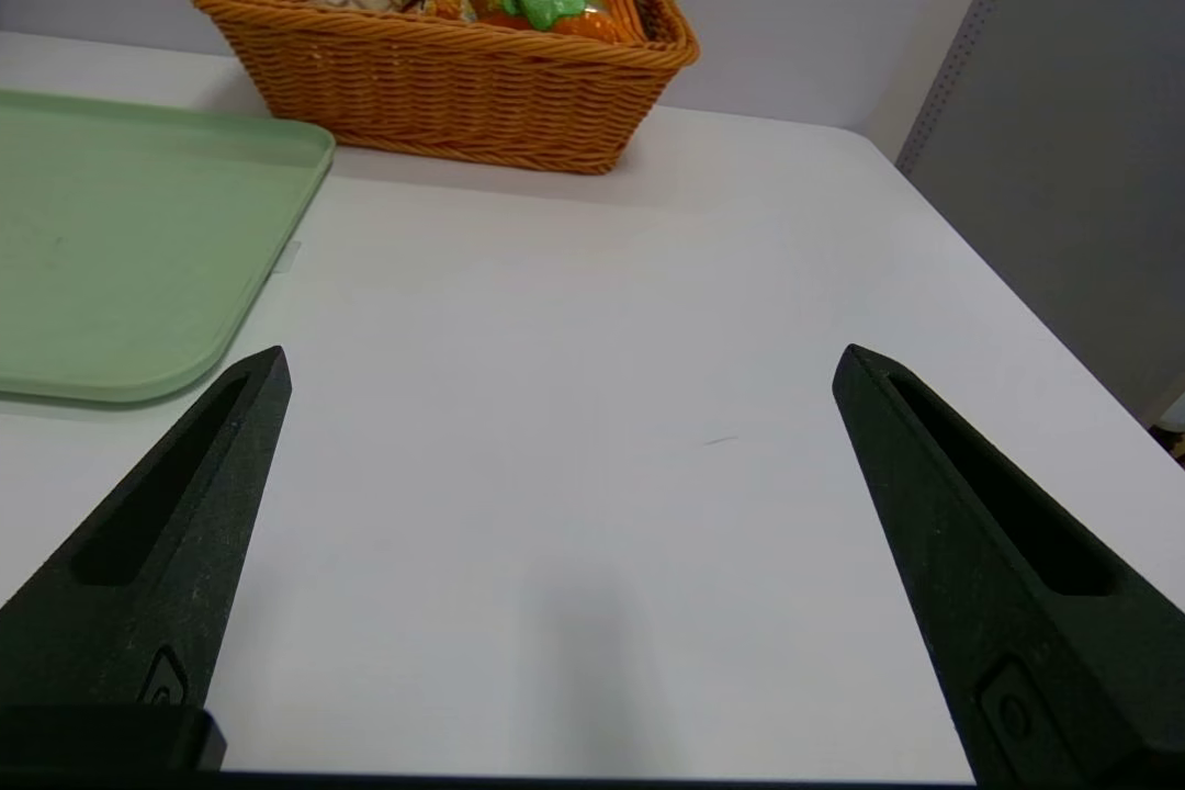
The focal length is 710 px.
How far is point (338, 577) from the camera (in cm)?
21.7
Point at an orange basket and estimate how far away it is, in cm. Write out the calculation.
Position in the image: (421, 86)
Edges: (257, 86), (665, 86)
Span in the image = 665 - 257 = 408 px
Physical span ≈ 24.6 cm
Distance from the camera = focal length · physical span / span in the image = 710 · 24.6 / 408 = 42.8 cm
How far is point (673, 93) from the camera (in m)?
0.590
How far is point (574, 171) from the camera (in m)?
0.467
